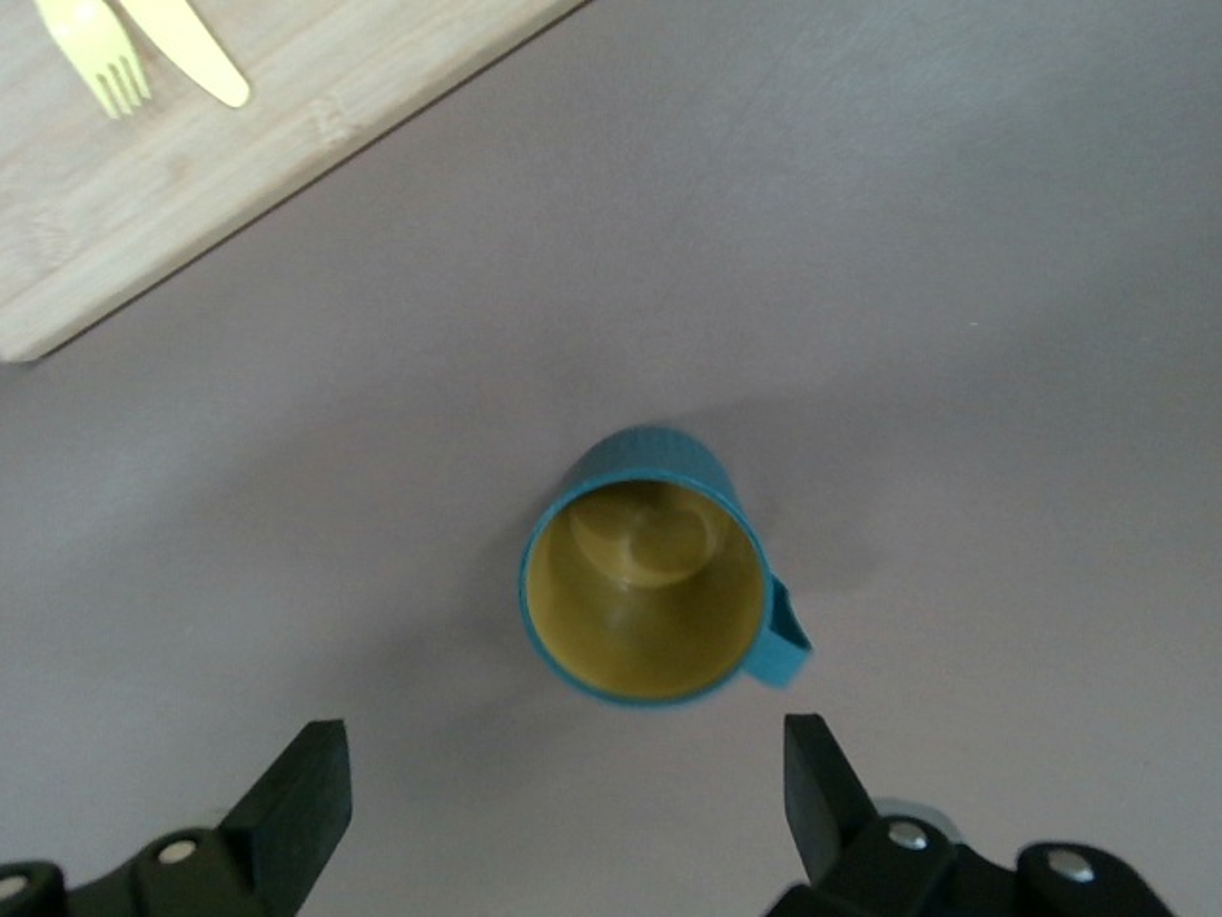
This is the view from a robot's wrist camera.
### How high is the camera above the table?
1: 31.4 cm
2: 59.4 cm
1

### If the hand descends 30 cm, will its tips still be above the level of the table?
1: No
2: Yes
1

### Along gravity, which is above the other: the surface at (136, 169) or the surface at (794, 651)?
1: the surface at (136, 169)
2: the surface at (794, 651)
2

